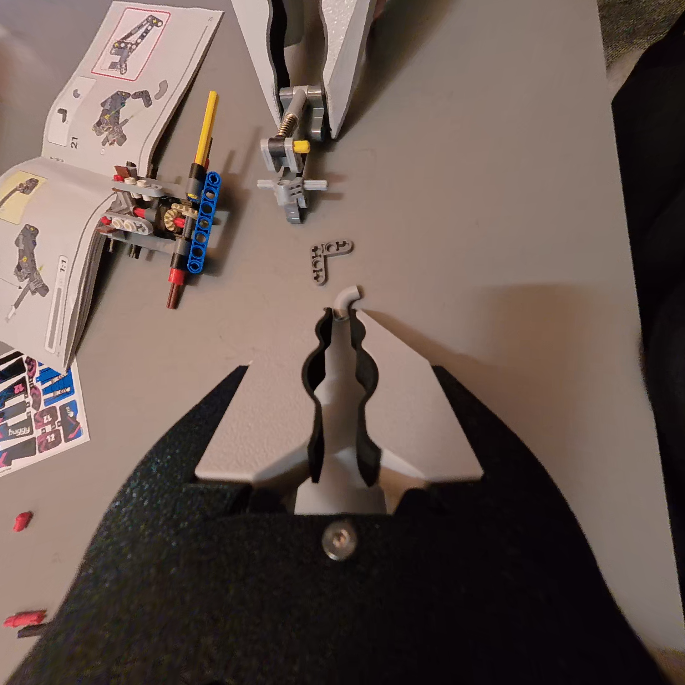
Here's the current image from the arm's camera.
Quick one: depth of the spot at pixel [192, 28]? Answer in a sentence.
The camera sees the spot at pixel [192, 28] at a depth of 202 mm.

How far away from the viewer does the spot at pixel [40, 362] sit? Answer in a sentence.
The spot at pixel [40, 362] sits 191 mm from the camera.

Which is nearer to us in this shot, the spot at pixel [344, 130] or the spot at pixel [658, 451]? Answer in a sentence.
Comparing the spot at pixel [344, 130] and the spot at pixel [658, 451], the smaller distance from the camera belongs to the spot at pixel [658, 451].

What is the depth value of the spot at pixel [538, 174]? Answer in a sentence.
Looking through the camera, the spot at pixel [538, 174] is about 145 mm away.

Where along the depth axis is the spot at pixel [433, 421], counting from the camera? Answer in a sentence.
The scene depth at the spot at pixel [433, 421] is 77 mm.

Please compute the straight-line distance between the spot at pixel [538, 174] and the spot at pixel [192, 28]. Answer in a sentence.
Measured point to point, the spot at pixel [538, 174] and the spot at pixel [192, 28] are 251 mm apart.

